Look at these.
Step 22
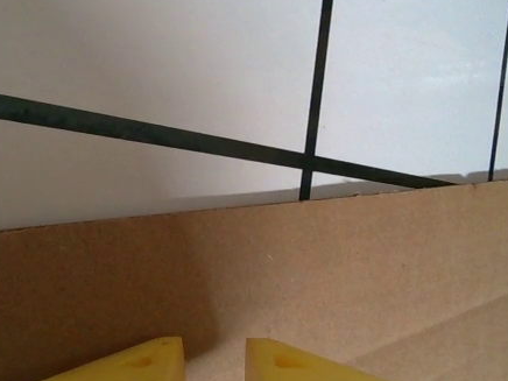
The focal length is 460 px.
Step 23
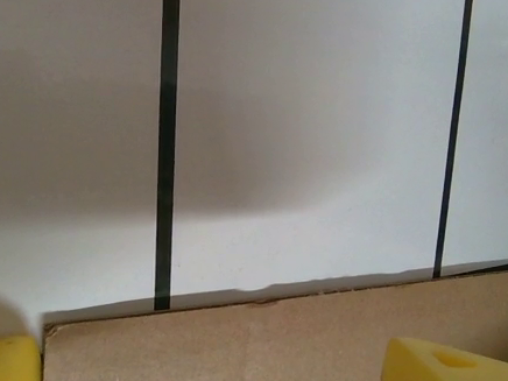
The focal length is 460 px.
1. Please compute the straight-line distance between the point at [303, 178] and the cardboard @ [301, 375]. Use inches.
2.2 inches
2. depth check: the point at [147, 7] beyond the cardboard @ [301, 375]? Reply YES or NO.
NO
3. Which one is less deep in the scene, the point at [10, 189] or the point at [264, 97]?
the point at [10, 189]
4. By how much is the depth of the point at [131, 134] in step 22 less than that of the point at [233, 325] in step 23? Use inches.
1.2 inches
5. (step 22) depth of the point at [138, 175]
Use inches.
3.4 inches
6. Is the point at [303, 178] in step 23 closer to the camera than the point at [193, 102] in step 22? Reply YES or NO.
NO
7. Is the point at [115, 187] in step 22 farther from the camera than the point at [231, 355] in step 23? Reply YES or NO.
NO
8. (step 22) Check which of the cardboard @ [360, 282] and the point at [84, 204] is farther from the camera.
the cardboard @ [360, 282]
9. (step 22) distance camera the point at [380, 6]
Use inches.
5.2 inches
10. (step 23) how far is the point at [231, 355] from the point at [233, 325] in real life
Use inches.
0.3 inches
